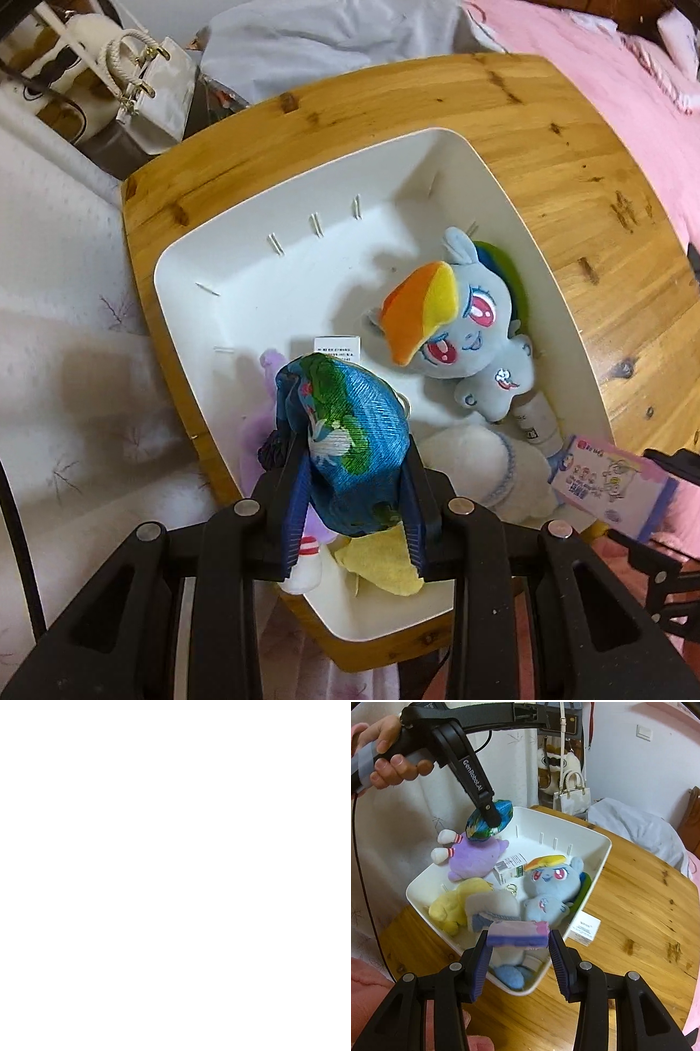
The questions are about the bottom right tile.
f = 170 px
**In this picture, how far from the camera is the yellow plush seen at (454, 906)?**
Around 237 mm

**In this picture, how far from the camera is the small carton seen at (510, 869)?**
Around 307 mm

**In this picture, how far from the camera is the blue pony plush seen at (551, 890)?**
Around 240 mm

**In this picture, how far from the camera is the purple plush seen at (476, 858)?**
Around 257 mm

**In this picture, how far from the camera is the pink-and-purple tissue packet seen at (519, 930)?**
Around 105 mm

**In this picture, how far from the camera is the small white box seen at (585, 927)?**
Around 230 mm

